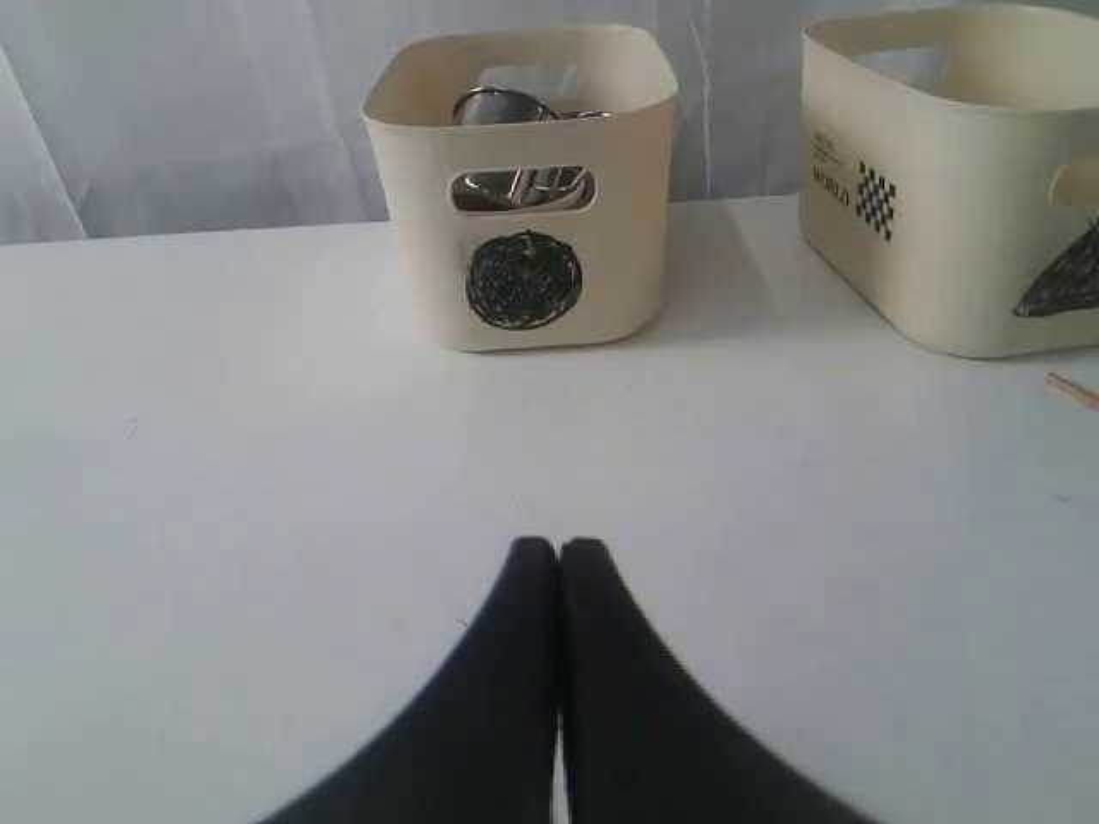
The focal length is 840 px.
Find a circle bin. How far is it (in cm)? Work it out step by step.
Position in the image: (521, 278)
Edges: (387, 198), (667, 178)
Size in the image = sqrt((667 - 387)^2 + (198 - 178)^2) = 281 px
Physical size: about 15.4 cm
Distance = focal length * physical size / size in the image = 840 * 15.4 / 281 = 46.0 cm
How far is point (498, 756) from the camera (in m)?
0.07
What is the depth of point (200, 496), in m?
0.42
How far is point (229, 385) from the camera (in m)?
0.52
